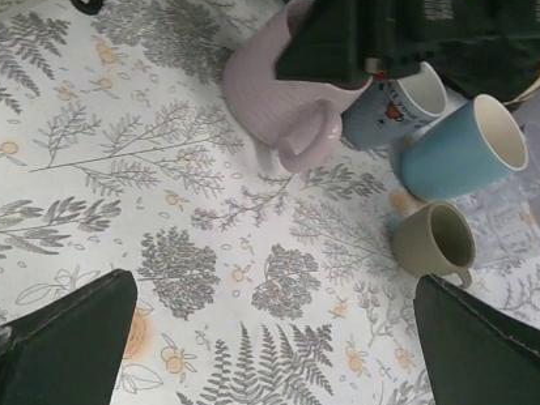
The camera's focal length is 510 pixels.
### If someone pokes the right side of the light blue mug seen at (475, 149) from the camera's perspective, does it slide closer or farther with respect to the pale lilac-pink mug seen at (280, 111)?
Closer.

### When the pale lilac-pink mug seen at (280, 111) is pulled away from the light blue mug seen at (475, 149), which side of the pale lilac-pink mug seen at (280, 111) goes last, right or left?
Right.

